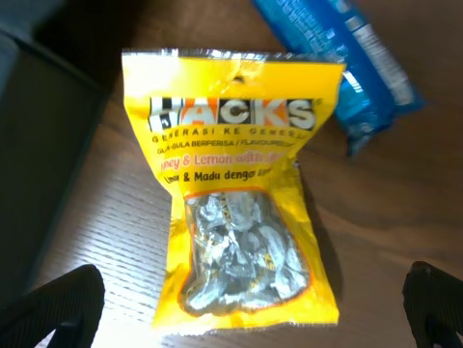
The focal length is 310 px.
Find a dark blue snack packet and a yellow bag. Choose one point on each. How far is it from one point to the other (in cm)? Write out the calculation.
Dark blue snack packet: pixel (321, 28), depth ~ 16.1 cm
Yellow bag: pixel (229, 109), depth ~ 16.2 cm
Difference across the image ~ 6.3 cm
Depth difference = 16.2 - 16.1 = 0.1 cm
Total distance = sqrt(difference across the image**2 + depth difference**2) = sqrt(6.3**2 + 0.1**2) = 6.3 cm
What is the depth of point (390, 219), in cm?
20.7
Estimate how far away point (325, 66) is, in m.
0.16
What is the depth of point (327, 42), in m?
0.16
